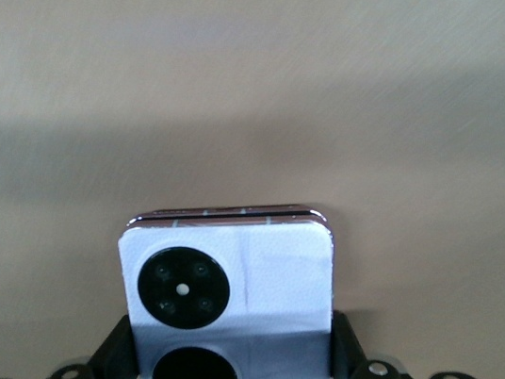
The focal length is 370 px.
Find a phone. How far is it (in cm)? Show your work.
Pixel: (229, 285)
Edges: (128, 310), (332, 310)
Apparent span = 332 − 128 = 204 px
Actual span ≈ 7.2 cm
Depth = focal length × actual span / apparent span = 370 × 7.2 / 204 = 13.1 cm
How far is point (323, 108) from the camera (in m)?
0.129
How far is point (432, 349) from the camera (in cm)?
15.2
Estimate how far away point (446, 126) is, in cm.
12.9
